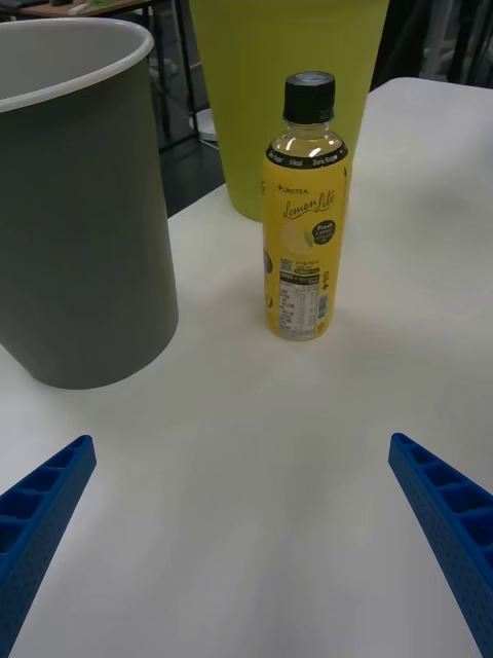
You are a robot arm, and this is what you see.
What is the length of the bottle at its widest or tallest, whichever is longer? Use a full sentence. Physically, the bottle is about 0.206 meters in length.
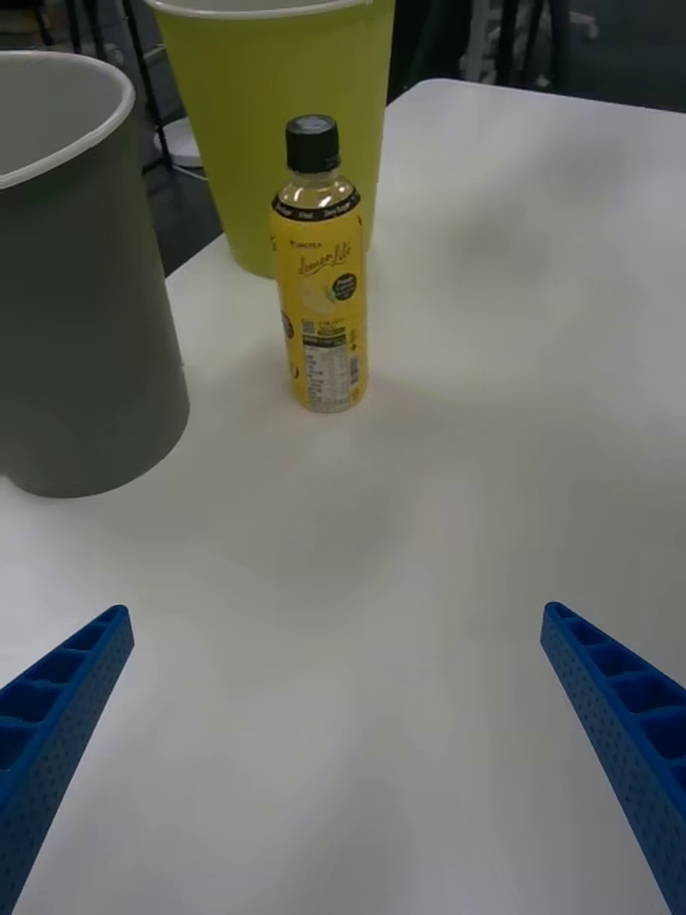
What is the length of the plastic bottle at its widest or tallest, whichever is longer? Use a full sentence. Physically, the plastic bottle is about 0.205 meters in length.
